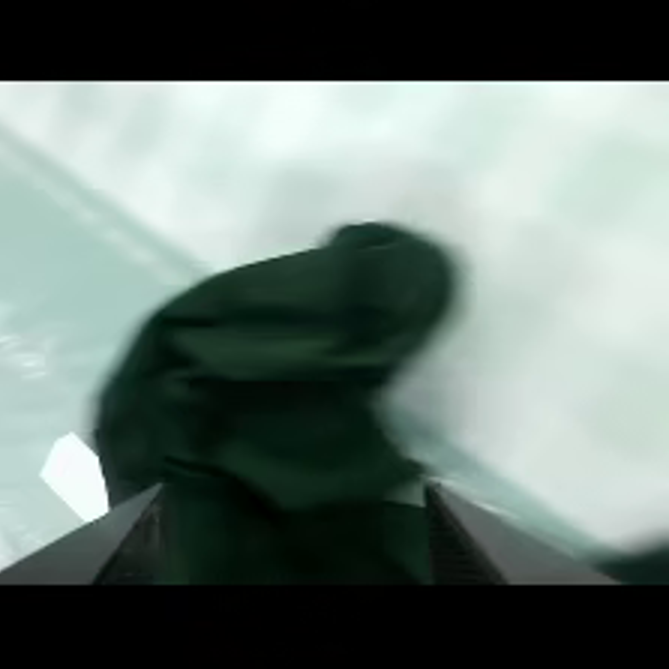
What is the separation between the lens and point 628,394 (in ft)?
1.058

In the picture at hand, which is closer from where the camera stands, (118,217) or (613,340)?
(613,340)

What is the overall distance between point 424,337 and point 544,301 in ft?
0.203

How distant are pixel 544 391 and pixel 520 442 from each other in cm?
2.8

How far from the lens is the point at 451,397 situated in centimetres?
36.5

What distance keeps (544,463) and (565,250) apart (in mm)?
103

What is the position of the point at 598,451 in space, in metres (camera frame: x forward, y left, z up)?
(0.326, -0.122, -0.055)

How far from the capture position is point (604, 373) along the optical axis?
32.8 cm

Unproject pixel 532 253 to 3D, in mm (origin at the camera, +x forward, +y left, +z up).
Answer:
(348, -97, 40)

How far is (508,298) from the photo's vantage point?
1.157 feet

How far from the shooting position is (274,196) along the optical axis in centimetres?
42.9

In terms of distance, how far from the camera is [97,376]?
49.9cm

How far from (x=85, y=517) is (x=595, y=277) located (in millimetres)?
385

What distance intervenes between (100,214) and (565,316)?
1.119 ft

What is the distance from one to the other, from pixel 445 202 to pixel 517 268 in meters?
0.053

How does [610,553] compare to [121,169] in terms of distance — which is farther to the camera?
[121,169]

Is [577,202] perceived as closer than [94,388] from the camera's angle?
Yes

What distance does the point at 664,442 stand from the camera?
0.313 metres

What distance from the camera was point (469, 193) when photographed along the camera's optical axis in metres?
0.366

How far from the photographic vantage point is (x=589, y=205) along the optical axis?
1.103ft

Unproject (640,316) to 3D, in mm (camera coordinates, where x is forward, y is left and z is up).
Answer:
(322, -138, 8)
